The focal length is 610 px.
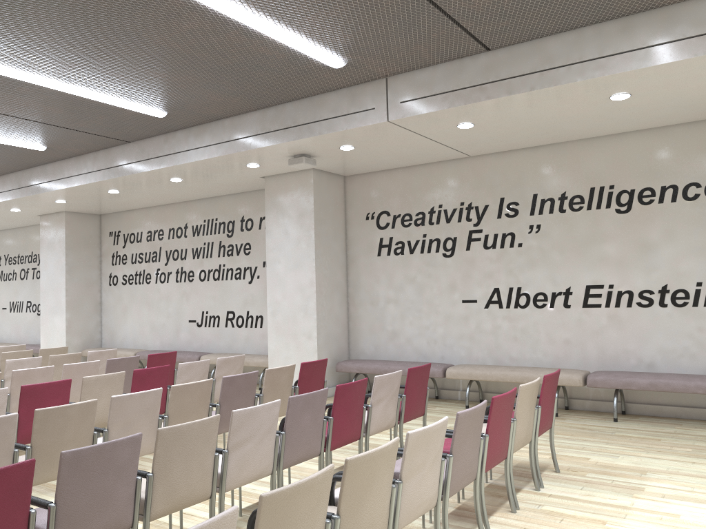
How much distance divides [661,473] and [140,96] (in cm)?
673

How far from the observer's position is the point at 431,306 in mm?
9146

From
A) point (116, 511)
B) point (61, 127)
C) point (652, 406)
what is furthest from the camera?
point (61, 127)

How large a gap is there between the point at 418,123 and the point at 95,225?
940cm

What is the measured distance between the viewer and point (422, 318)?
9217 mm

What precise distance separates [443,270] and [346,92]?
3151mm

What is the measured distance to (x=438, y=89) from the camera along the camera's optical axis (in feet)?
21.4

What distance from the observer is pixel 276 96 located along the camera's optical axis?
7.45 m

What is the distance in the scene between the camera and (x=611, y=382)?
7175 mm

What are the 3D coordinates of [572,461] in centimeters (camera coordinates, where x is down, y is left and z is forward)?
(179, -199, 555)

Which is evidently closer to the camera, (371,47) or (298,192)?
(371,47)

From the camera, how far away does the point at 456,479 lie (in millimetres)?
3572

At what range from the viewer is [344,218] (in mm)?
10024

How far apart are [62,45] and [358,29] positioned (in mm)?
2805

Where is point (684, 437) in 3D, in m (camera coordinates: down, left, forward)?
(1.78, -3.44, 6.34)

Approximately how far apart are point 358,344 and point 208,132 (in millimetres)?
3999

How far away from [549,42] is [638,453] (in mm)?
4001

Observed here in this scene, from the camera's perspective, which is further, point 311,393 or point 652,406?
point 652,406

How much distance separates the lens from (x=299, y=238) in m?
9.50

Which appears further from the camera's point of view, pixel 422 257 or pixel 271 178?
pixel 271 178

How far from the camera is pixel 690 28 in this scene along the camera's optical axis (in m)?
5.20

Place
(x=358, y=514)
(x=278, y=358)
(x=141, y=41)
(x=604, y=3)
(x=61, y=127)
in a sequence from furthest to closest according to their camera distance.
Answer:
1. (x=278, y=358)
2. (x=61, y=127)
3. (x=141, y=41)
4. (x=604, y=3)
5. (x=358, y=514)

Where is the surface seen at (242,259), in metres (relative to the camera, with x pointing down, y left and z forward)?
(-0.11, 2.05, 11.35)
